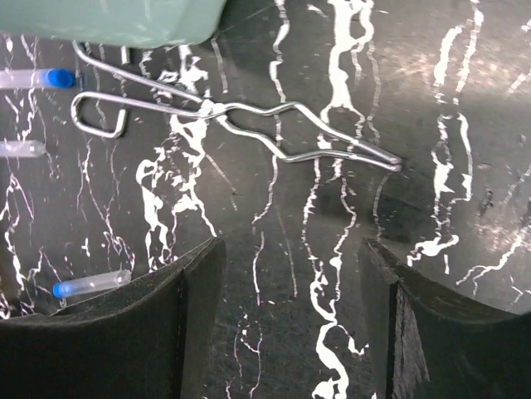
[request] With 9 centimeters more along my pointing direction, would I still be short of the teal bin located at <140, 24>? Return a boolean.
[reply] false
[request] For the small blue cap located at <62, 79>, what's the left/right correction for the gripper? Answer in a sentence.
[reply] Taken left-right from the claw, the small blue cap located at <62, 79> is located 16.4 centimeters to the left.
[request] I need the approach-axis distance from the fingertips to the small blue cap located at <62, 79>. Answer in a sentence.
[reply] In the pointing direction, the distance still to close between the jaws and the small blue cap located at <62, 79> is 14.8 centimeters.
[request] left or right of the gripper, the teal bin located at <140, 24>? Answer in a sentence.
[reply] To grasp the teal bin located at <140, 24>, the jaws have to slide left.
